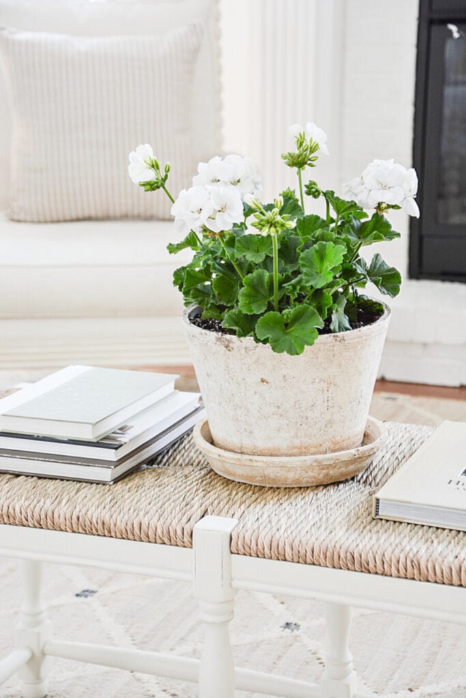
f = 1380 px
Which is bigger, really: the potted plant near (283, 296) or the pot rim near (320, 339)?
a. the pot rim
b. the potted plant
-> b
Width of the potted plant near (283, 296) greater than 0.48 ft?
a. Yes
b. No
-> a
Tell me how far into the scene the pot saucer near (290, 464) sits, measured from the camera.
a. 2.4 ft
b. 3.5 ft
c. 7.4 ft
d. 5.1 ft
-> d
